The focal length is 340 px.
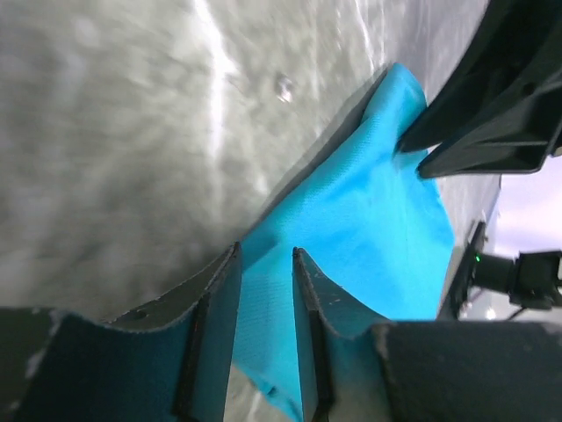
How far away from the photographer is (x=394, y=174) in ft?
0.869

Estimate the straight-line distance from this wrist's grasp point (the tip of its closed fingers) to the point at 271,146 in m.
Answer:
0.055

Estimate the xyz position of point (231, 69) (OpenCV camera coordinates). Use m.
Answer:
(-0.020, -0.060, 0.143)

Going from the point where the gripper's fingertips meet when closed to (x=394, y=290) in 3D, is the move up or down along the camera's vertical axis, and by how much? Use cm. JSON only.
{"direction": "down", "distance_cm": 4.3}

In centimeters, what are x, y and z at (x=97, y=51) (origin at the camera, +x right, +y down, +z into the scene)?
(-5.5, -4.9, 10.3)

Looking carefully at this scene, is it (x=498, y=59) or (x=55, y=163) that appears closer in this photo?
(x=55, y=163)

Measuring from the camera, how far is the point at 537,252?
53.5cm

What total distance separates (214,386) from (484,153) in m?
0.232

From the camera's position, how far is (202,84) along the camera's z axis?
0.133m

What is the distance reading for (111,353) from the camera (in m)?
0.043

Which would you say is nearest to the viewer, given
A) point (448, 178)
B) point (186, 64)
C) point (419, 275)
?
point (186, 64)

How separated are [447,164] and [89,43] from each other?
22.2 cm

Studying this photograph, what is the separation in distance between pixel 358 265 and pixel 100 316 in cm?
16.2

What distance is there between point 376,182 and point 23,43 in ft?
0.655

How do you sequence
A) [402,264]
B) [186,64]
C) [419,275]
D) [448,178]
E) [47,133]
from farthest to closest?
[448,178] > [419,275] > [402,264] > [186,64] > [47,133]

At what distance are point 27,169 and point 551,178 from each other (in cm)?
89.4

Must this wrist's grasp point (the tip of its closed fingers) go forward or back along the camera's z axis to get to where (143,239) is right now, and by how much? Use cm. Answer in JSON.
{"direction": "back", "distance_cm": 2.5}

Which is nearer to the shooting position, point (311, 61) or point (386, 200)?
point (311, 61)

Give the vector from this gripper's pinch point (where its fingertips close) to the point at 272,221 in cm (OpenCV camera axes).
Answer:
(0.2, -1.4, 2.2)

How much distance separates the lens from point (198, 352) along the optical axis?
7.3 cm

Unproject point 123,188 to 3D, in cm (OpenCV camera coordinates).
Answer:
(-5.3, -0.8, 11.6)

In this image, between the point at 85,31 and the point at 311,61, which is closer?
the point at 85,31

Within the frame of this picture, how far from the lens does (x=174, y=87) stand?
0.407 feet

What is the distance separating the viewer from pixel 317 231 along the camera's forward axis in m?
0.192

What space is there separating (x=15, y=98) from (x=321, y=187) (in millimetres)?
137

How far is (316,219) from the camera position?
0.190 meters

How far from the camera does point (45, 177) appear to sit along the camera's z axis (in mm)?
98
